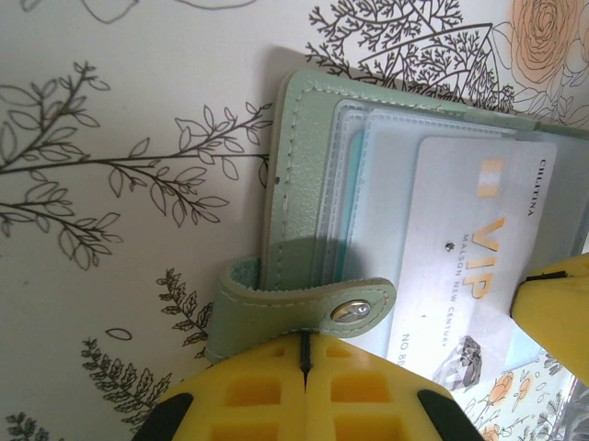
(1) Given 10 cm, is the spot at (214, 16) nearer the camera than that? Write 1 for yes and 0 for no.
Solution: 1
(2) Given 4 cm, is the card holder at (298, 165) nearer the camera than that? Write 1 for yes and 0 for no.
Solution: 0
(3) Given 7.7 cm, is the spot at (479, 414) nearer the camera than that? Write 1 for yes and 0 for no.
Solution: 0
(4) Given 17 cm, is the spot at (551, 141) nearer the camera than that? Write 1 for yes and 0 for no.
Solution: 1
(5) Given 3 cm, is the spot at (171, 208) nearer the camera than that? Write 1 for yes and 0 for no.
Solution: 0
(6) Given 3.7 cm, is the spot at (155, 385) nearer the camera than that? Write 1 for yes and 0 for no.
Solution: 0
